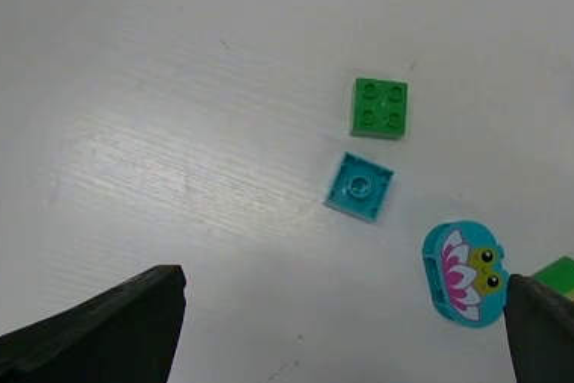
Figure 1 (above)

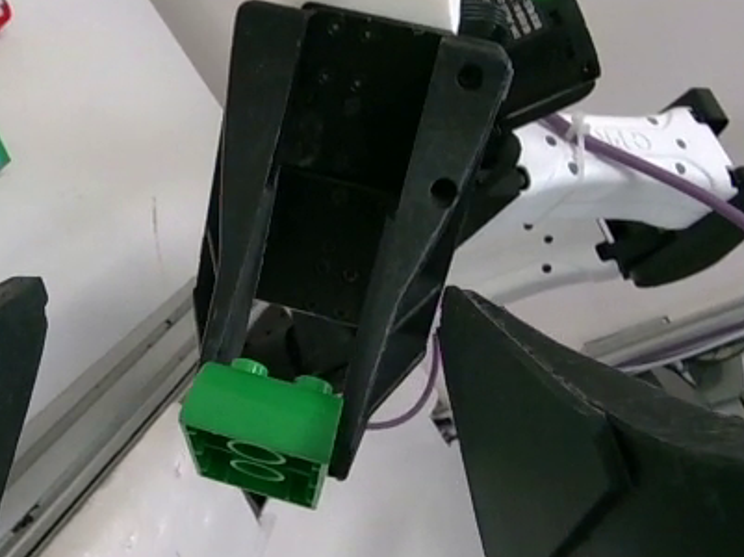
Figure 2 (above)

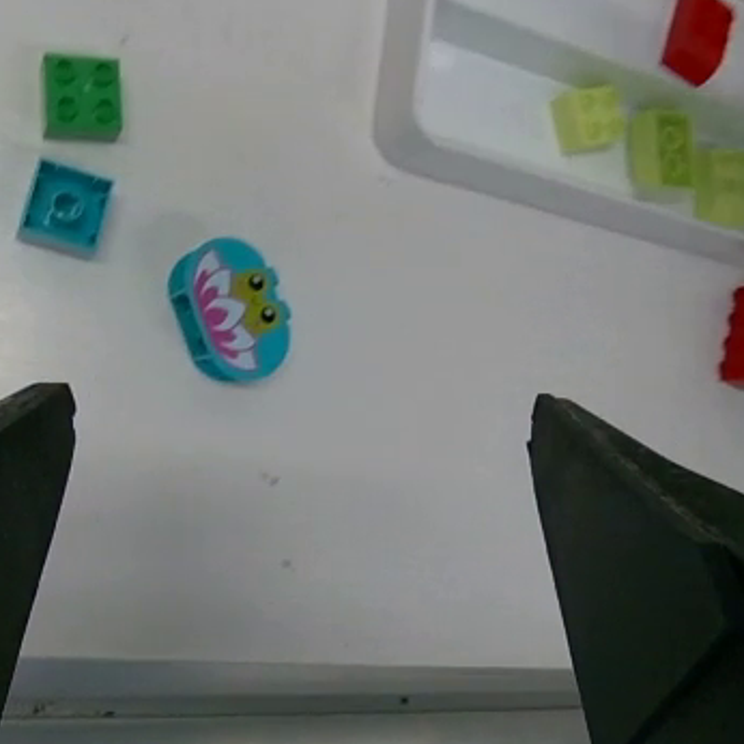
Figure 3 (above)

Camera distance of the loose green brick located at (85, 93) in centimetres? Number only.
35.5
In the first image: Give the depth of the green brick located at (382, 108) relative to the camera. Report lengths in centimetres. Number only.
35.5
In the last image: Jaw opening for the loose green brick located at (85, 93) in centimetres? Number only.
3.2
